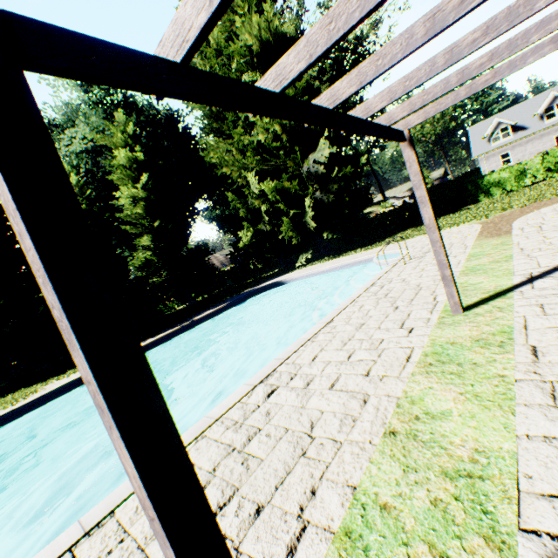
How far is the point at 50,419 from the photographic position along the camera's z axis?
10.2m

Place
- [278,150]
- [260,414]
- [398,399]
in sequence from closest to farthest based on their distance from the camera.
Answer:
[398,399], [260,414], [278,150]

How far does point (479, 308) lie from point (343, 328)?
2.38 m

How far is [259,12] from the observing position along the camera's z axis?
65.8ft

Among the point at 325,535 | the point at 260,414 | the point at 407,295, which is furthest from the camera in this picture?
the point at 407,295

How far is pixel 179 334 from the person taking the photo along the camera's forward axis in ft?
46.8

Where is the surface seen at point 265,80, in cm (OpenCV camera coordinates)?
(-10, -142, 200)

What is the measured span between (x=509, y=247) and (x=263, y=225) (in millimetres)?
17193

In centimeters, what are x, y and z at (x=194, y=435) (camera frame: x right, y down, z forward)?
(-114, 212, 377)

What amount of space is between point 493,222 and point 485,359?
1093 cm

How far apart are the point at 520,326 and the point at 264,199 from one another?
19241mm

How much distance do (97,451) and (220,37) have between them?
27.7 meters

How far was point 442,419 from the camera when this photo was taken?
2.60m

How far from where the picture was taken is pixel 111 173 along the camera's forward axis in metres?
27.1

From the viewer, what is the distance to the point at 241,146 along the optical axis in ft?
70.9

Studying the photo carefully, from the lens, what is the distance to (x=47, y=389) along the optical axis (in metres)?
10.9

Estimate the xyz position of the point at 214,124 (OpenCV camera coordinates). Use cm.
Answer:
(-556, -1324, 2388)

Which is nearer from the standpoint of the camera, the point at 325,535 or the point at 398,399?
the point at 325,535

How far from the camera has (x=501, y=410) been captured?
8.10 feet

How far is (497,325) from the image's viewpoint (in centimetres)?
383

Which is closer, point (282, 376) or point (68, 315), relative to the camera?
point (68, 315)

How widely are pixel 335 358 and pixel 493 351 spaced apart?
212cm

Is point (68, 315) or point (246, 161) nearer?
point (68, 315)
